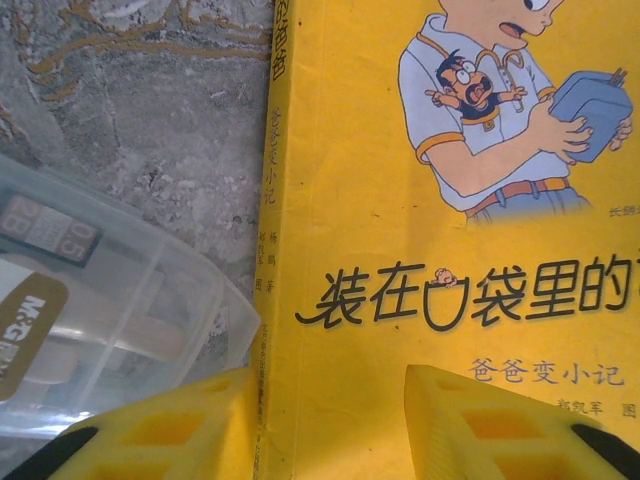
Which would the camera see as farther away: the surface at column 591, row 273 or the surface at column 84, row 55? Use a full sentence.
Depth comparison of the surface at column 591, row 273 and the surface at column 84, row 55: the farther is the surface at column 591, row 273.
Is the surface at column 526, row 270 located more distant from the camera compared to the surface at column 94, row 424?
Yes.
Looking at this photo, what's the depth of the surface at column 269, row 346 (inches)? Use a full sentence.
The surface at column 269, row 346 sits 3.7 inches from the camera.
How far from the surface at column 84, row 55 is the surface at column 591, row 273 (inches)? Use a full sentence.
The straight-line distance between the surface at column 591, row 273 and the surface at column 84, row 55 is 5.3 inches.
If I'm looking through this camera, how far away is the surface at column 474, row 223 (inches)? Use a full sentence.
The range from the camera to the surface at column 474, row 223 is 4.0 inches.
Checking: how far is the surface at column 260, row 205 from my camera right now (inches)? Use a full sentence.
From where the picture was taken, the surface at column 260, row 205 is about 4.0 inches away.
In three-dimensional space, how far apart are the surface at column 474, row 223 and the surface at column 260, row 205 (inches)? Use a full sentence.
The 3D distance between the surface at column 474, row 223 and the surface at column 260, row 205 comes to 2.2 inches.
